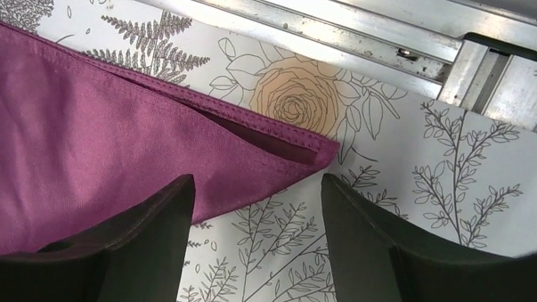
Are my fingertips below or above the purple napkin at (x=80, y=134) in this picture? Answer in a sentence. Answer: In the picture, the fingertips are below the purple napkin at (x=80, y=134).
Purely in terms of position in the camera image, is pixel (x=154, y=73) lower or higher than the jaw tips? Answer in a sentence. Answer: In the camera image, pixel (x=154, y=73) appears higher than the jaw tips.
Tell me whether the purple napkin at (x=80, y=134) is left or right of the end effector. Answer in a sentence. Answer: From the hand's current position, the purple napkin at (x=80, y=134) is to the left.
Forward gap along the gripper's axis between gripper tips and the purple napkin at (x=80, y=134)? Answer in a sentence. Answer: Counting only the direction the gripper points, the purple napkin at (x=80, y=134) is ahead of the jaw tips by 1.6 inches.
